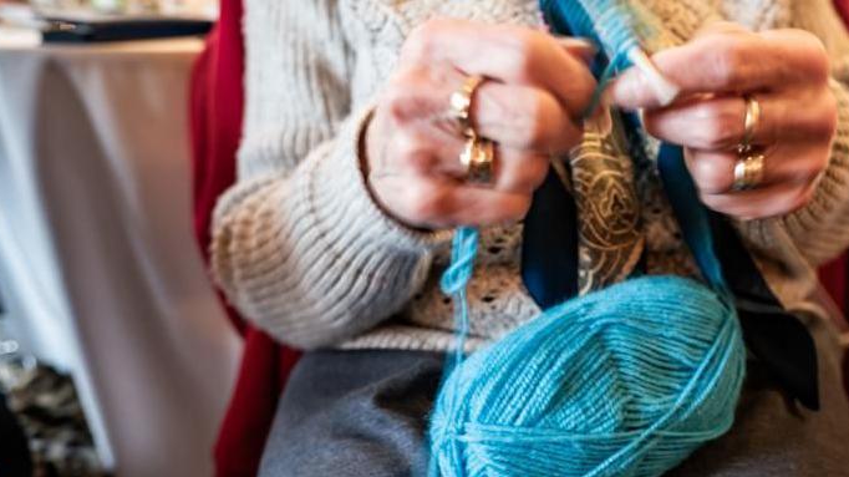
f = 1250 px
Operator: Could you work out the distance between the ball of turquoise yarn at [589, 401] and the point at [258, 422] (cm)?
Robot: Approx. 29.6 cm
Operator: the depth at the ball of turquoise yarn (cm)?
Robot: Approx. 51.0 cm
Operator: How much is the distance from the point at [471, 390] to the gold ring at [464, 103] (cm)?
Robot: Approx. 11.9 cm
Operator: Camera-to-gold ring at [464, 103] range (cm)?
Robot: Approx. 47.8 cm
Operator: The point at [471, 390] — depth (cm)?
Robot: Approx. 51.6 cm
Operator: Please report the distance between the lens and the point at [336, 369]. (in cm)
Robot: Approx. 65.0 cm
